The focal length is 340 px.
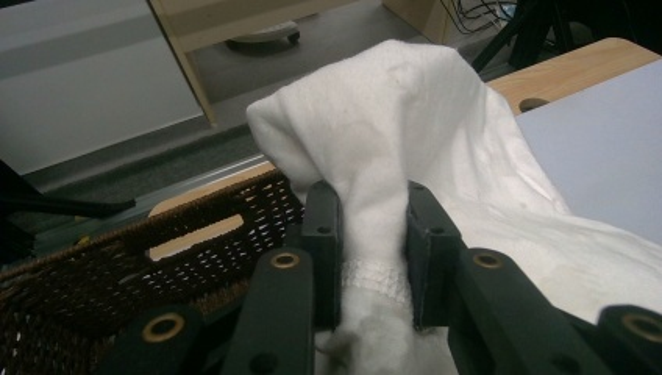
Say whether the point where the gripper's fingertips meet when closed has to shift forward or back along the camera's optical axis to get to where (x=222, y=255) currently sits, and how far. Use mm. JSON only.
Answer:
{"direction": "forward", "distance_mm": 191}

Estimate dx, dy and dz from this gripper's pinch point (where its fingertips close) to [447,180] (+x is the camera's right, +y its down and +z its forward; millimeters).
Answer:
(41, -9, 38)

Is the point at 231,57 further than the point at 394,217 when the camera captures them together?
Yes

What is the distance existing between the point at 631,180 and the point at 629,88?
0.18 m

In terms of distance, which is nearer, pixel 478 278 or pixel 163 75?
pixel 478 278

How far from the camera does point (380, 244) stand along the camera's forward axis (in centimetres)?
8.9

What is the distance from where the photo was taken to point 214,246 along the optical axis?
291 mm

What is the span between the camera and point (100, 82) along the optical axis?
3.718ft

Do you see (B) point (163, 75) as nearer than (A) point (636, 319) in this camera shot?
No

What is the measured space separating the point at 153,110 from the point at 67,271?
1.20 metres

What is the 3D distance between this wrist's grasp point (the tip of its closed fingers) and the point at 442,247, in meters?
0.04

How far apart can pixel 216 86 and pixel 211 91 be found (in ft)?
0.12

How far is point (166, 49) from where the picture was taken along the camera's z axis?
1.15m

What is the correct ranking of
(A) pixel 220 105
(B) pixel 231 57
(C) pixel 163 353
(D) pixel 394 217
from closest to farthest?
(C) pixel 163 353
(D) pixel 394 217
(A) pixel 220 105
(B) pixel 231 57

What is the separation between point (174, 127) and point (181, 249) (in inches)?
44.87

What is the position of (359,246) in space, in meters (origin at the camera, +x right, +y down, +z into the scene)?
(0.008, 0.016, 0.090)

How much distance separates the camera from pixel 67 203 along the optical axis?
3.503ft

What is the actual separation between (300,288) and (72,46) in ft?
4.36

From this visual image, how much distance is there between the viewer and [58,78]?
1.07 meters

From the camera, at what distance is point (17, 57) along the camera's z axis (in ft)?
3.27

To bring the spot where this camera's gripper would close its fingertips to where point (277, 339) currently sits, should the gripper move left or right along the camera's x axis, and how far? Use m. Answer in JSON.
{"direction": "left", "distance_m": 0.019}

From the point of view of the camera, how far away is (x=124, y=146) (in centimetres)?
132.6

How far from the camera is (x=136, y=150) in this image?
1362 mm

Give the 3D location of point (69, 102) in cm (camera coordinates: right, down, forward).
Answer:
(-88.5, -28.6, 113.5)

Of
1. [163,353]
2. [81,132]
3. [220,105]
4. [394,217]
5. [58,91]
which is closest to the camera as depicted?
[163,353]

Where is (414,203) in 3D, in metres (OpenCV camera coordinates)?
(0.023, 0.005, 0.091)

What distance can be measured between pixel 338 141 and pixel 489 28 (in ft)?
6.33
